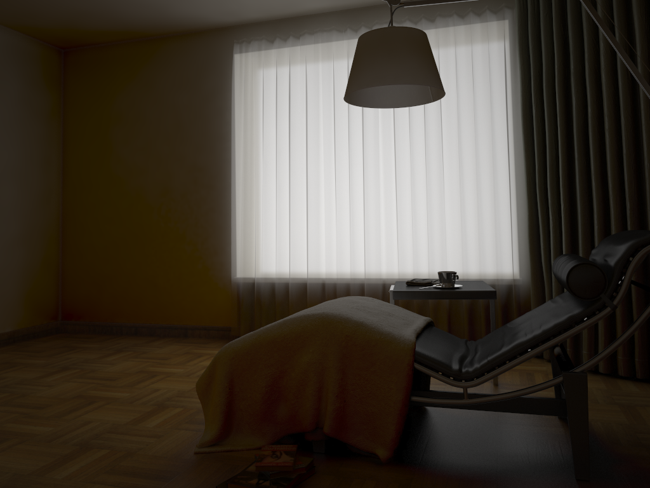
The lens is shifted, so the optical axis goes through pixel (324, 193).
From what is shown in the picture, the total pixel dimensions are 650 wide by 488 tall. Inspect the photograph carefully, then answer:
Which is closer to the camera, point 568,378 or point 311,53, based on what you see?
point 568,378

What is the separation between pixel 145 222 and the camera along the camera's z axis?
4628mm

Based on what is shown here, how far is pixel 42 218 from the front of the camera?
470cm

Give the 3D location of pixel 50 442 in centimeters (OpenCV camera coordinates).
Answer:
(-110, 100, 225)

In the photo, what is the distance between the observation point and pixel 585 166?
126 inches

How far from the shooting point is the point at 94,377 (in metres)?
3.27

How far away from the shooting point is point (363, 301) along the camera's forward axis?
8.19 feet

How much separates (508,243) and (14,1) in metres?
3.79

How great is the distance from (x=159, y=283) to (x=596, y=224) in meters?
3.25

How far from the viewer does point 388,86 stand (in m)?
2.71

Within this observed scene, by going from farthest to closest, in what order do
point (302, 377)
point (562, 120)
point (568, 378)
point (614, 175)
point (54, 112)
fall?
point (54, 112) > point (562, 120) > point (614, 175) > point (302, 377) > point (568, 378)

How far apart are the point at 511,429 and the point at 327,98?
2567 mm

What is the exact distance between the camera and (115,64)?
481 cm

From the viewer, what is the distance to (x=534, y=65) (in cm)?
350

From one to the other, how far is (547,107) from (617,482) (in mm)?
2202

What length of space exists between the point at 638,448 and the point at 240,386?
4.93 ft

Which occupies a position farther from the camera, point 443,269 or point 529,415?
point 443,269

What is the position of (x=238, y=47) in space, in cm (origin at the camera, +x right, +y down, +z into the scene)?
(-67, -113, 436)

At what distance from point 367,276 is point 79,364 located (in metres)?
1.97

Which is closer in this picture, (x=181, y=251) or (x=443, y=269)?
(x=443, y=269)

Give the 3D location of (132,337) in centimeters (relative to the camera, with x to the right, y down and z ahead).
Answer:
(-155, 116, 452)

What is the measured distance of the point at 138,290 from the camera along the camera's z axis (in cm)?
461

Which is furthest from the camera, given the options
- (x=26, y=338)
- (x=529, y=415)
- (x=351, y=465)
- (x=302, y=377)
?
(x=26, y=338)
